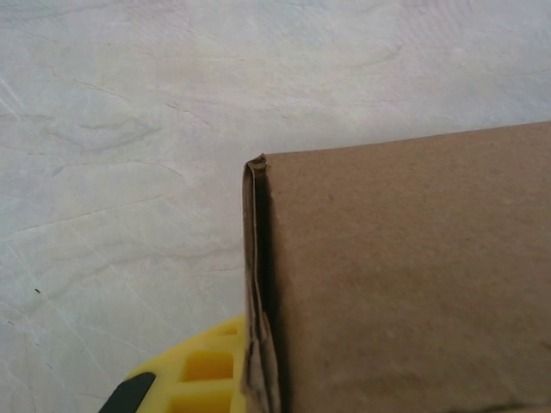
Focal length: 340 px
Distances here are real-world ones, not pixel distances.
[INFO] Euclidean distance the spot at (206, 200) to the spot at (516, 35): 343 millimetres
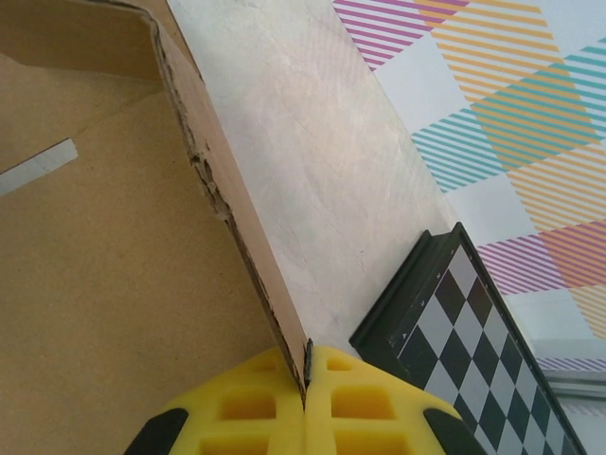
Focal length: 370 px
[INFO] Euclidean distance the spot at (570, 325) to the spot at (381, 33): 442 millimetres
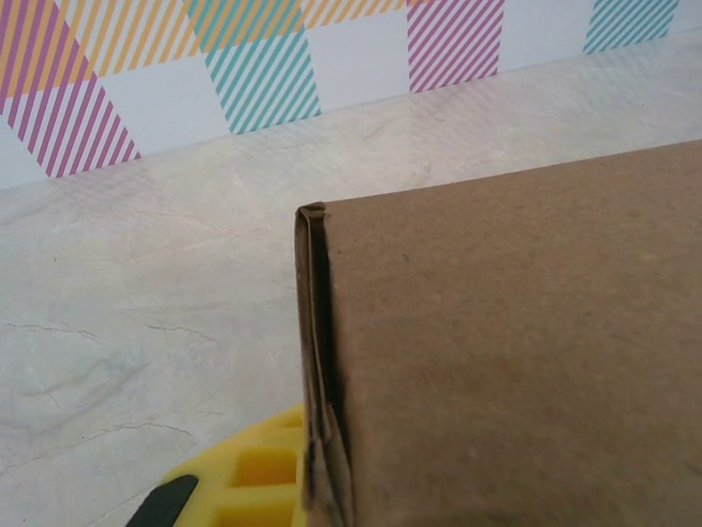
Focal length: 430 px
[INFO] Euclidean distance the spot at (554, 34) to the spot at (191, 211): 367 millimetres
